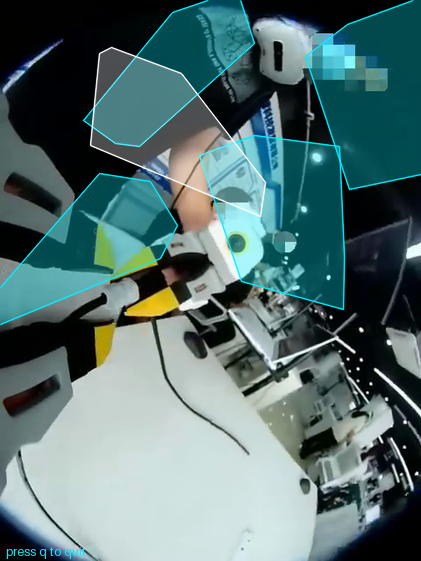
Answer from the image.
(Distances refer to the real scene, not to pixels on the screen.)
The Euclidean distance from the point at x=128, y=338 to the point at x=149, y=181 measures 1426 millimeters.
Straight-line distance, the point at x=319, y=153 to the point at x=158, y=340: 2971 millimeters.
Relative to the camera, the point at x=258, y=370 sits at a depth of 1966 millimeters.
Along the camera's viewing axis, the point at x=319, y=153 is 1691 millimeters out.
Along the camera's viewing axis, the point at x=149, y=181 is 1334 millimeters out.
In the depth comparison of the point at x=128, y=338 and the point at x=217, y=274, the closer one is the point at x=217, y=274.
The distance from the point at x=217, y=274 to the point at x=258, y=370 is 2102 millimeters.
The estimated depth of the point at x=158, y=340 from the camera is 448 millimeters.
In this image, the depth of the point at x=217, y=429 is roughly 361 millimeters.
